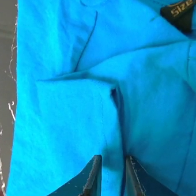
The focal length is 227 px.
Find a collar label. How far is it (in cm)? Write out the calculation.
Location: (180, 8)
Edge pixels: (161, 8), (192, 15)
Span in the image = sqrt((192 - 161)^2 + (15 - 8)^2) = 32 px
Physical span: about 1.6 cm
Distance = focal length * physical span / span in the image = 227 * 1.6 / 32 = 11.4 cm
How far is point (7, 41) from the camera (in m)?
0.211
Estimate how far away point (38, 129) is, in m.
0.192
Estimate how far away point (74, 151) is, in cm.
17.1
